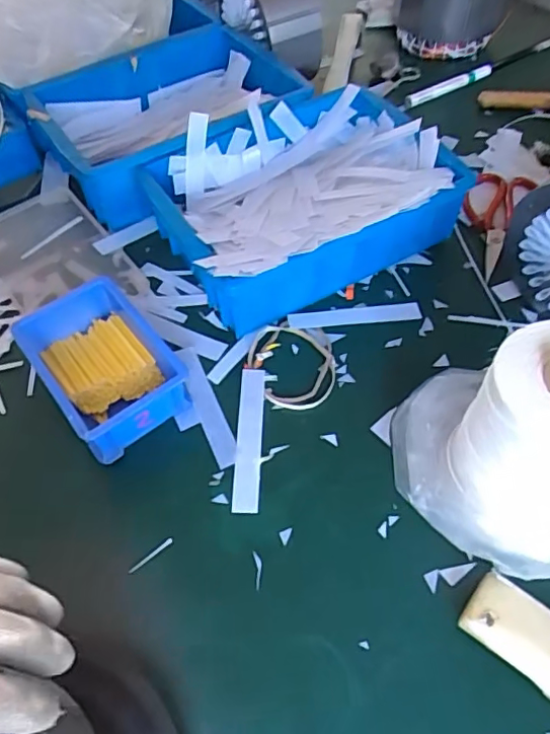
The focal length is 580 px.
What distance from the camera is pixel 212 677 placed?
0.40 meters

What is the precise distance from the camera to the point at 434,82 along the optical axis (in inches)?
31.09

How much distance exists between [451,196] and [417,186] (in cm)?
3.5

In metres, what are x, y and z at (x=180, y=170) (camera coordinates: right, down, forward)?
(-0.096, -0.201, 0.583)

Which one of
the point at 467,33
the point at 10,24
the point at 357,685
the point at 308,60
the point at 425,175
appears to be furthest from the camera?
the point at 467,33

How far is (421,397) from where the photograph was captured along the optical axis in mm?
436

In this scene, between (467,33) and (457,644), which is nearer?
(457,644)

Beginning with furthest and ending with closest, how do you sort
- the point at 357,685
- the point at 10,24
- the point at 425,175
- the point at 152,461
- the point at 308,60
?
the point at 308,60 → the point at 10,24 → the point at 425,175 → the point at 152,461 → the point at 357,685

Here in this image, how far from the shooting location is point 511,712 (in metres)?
0.38

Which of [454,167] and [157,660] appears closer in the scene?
[157,660]

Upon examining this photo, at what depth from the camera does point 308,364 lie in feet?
1.74

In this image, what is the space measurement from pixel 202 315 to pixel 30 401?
17.7 cm

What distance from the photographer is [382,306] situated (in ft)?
1.86

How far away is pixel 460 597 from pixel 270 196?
0.38m

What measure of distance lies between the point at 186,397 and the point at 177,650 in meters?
0.19

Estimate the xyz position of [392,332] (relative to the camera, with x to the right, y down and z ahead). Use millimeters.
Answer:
(111, -33, 551)

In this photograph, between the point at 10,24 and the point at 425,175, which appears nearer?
the point at 425,175

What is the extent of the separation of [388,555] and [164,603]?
16.6cm

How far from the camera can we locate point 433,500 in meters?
0.40

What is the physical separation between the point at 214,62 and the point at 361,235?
1.308ft

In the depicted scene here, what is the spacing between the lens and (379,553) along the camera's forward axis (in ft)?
1.44

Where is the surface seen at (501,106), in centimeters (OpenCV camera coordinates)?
(29.5, -33.8, 74.5)

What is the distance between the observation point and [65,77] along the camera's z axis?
0.67 metres
